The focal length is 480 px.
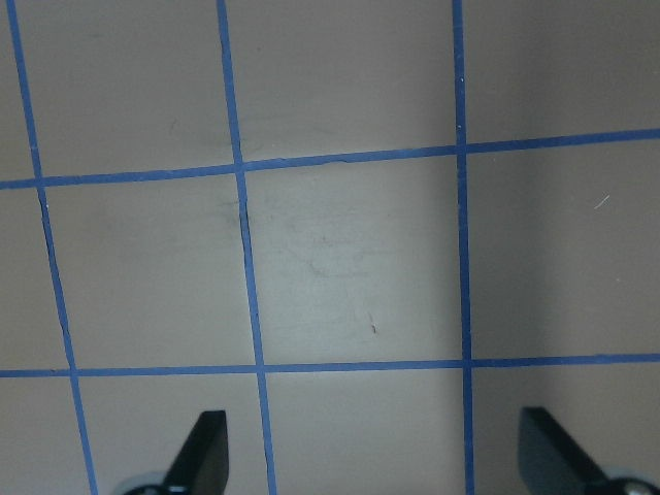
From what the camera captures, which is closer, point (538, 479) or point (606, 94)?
point (538, 479)

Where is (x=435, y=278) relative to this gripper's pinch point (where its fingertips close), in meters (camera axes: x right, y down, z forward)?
(0.100, -0.023, 0.367)

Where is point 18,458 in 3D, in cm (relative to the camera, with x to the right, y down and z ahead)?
(-42.2, 28.3, 63.1)

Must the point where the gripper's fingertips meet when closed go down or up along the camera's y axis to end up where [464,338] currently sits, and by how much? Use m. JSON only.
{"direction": "down", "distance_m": 0.045}

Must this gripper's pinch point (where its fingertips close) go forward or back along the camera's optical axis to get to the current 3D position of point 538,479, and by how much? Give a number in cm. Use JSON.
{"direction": "back", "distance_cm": 2.9}

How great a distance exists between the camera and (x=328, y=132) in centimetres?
51.1

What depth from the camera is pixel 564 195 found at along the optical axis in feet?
1.629

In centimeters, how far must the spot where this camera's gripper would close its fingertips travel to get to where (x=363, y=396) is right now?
41.8

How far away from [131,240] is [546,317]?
0.477 metres

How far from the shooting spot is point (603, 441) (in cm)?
53.9

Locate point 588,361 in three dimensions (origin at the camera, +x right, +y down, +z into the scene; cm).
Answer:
(28.0, 12.7, 52.5)

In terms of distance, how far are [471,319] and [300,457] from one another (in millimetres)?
269

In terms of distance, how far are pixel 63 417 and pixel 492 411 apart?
53.5 centimetres

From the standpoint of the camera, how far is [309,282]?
1.783 ft

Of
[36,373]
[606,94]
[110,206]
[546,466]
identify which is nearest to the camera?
[546,466]

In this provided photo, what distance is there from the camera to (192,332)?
570mm

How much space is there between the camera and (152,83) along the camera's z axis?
52.1cm

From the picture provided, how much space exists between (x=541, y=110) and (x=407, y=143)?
0.452 ft

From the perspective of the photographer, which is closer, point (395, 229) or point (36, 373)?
point (395, 229)

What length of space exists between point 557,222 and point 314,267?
0.871 feet

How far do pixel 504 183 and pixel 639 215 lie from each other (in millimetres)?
141

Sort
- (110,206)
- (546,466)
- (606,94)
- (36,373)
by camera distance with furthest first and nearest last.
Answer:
(36,373)
(110,206)
(606,94)
(546,466)

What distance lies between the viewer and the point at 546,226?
0.504 metres

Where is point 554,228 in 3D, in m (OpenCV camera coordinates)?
(0.232, -0.019, 0.504)

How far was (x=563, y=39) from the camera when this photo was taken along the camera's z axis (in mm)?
470

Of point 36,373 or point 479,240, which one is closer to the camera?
point 479,240

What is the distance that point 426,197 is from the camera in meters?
0.513
